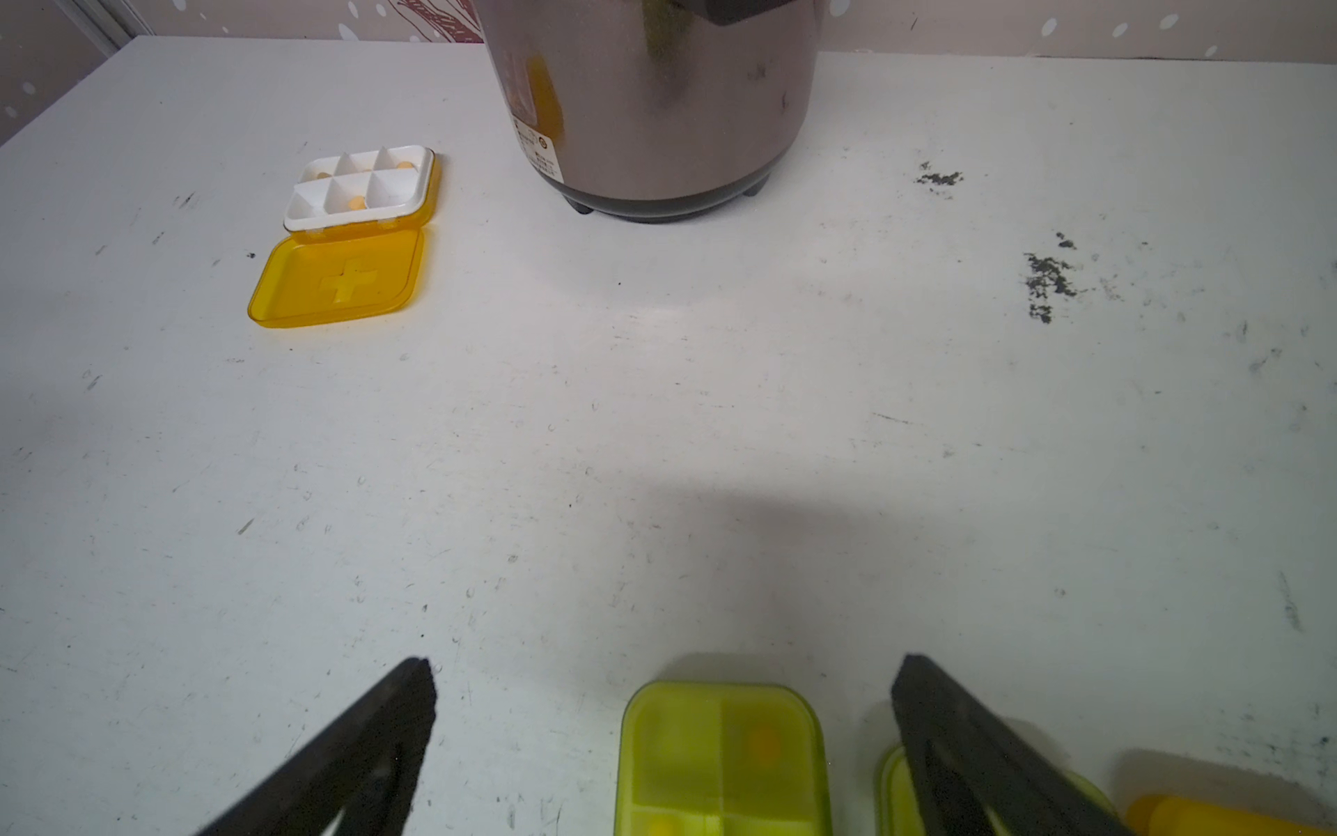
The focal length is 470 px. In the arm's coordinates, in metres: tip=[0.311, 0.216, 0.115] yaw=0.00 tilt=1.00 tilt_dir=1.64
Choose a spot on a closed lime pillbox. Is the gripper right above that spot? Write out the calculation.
Closed lime pillbox: pixel (720, 752)
Going straight down, the gripper lands at: (691, 694)
Offset right in the image ≈ 0.010 m
Offset up in the image ≈ -0.017 m
Image right, in the arm's axes = (cos(yaw), sin(yaw)) = (cos(0.00), sin(0.00)) = (1.000, 0.000)
Image up, in the arm's axes = (-sin(yaw), cos(yaw)) = (0.000, 1.000)
Move = offset right × image right + offset up × image up = 0.010 × (1.000, 0.000) + (-0.017) × (0.000, 1.000) = (0.010, -0.017) m
Target = tip + move = (0.311, 0.216) + (0.010, -0.017) = (0.321, 0.199) m
Length of the move = √(0.010² + (-0.017)²) = 0.01972 m
Lined up (within 0.02 m)? 0.01972 < 0.02, so yes
